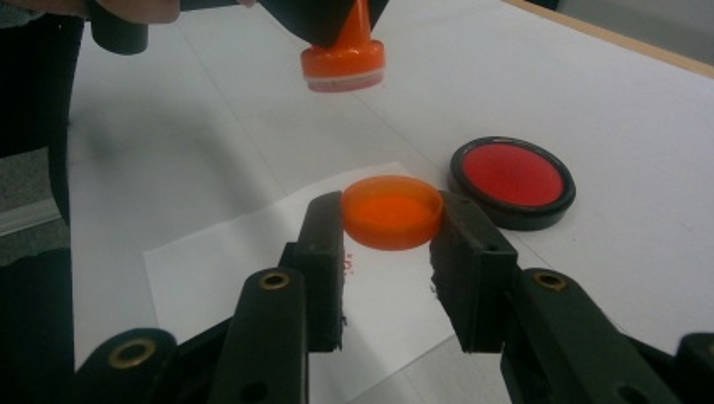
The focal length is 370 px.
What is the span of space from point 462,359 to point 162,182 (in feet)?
0.61

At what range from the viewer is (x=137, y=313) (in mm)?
155

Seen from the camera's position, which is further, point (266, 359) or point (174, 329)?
point (174, 329)

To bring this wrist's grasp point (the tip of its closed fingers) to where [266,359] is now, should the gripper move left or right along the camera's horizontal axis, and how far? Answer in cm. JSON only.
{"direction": "left", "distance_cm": 2.1}

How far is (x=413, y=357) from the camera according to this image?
0.473ft

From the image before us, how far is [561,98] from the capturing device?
0.966ft

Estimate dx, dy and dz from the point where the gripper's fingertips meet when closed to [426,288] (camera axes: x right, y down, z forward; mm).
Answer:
(23, 33, 54)

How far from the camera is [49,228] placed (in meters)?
1.06

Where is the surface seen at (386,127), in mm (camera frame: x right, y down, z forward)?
(21, -52, 259)

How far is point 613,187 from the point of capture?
219 millimetres

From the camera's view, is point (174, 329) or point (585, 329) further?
point (174, 329)

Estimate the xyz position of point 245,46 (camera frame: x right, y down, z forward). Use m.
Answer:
(-0.106, -0.148, 0.347)

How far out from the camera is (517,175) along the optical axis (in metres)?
0.21

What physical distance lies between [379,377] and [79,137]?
244 millimetres

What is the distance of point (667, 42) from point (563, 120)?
1.45 metres

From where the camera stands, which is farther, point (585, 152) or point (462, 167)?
point (585, 152)

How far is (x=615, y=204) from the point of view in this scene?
209 millimetres

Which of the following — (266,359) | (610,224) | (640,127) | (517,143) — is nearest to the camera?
(266,359)

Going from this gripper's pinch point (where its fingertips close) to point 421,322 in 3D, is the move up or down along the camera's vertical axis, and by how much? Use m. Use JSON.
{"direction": "down", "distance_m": 0.045}

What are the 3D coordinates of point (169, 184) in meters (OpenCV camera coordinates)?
(-0.109, -0.010, 0.212)

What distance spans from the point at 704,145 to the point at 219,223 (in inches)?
12.67

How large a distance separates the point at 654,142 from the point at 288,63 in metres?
0.29

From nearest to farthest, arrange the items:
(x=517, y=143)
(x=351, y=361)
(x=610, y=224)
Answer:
(x=351, y=361), (x=610, y=224), (x=517, y=143)

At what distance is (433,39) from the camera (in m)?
0.37

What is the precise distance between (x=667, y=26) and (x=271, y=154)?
162.4 cm

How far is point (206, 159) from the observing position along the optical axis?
229mm

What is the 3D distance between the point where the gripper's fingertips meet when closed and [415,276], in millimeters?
68
